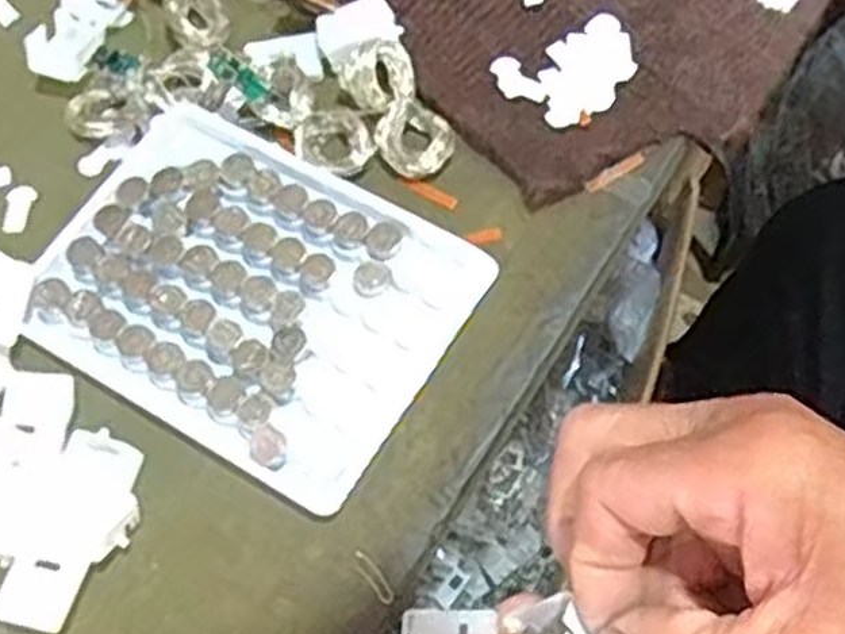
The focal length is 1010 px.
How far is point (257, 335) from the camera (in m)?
0.309
